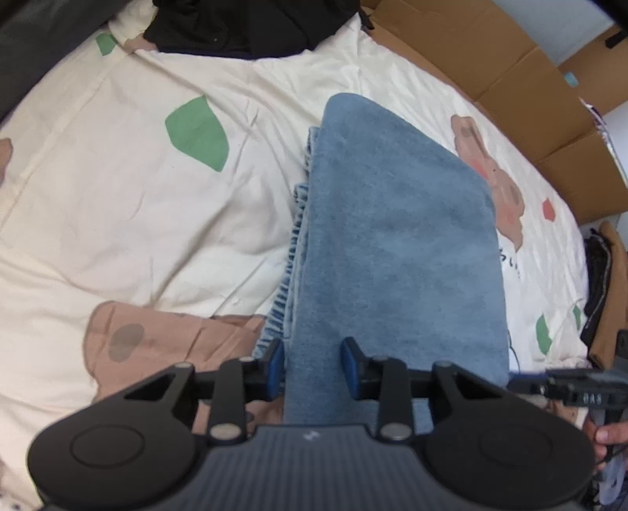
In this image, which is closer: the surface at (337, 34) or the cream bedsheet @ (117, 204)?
The cream bedsheet @ (117, 204).

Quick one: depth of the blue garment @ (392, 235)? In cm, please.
About 18.5 cm.

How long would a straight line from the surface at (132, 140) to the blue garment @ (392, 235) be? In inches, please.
About 8.5 in.

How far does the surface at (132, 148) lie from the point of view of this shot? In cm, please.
About 18.2 cm.

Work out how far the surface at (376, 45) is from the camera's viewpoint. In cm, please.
About 35.9 cm.

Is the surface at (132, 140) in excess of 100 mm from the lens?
Yes.

